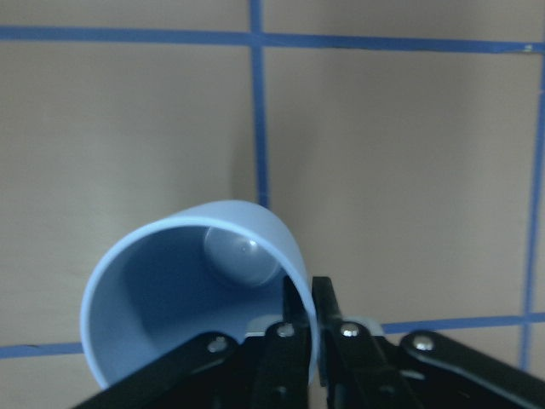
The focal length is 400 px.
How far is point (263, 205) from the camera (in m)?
0.327
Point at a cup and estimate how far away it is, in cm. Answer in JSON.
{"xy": [183, 290], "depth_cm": 20.9}
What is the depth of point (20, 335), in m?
0.323
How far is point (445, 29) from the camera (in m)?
0.320
